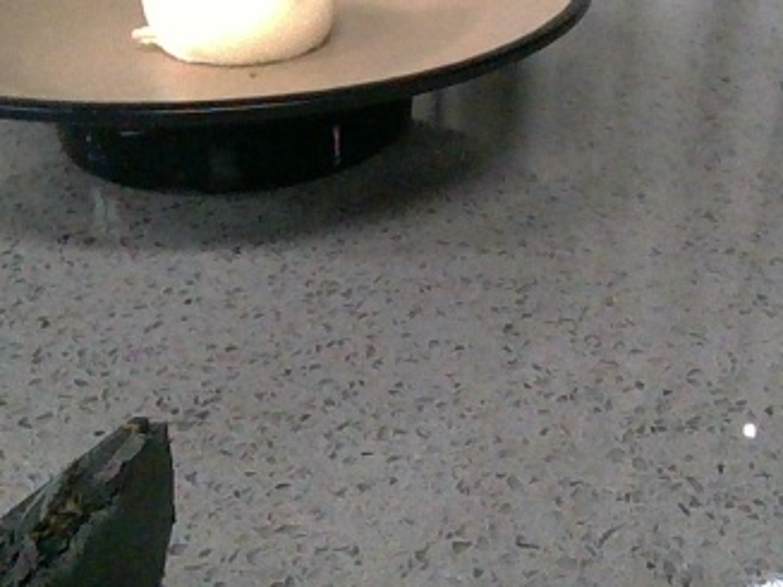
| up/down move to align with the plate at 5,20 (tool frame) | 2.0cm down. |
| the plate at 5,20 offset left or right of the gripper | 15.1cm to the left. |
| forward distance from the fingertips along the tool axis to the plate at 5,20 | 21.5cm. |
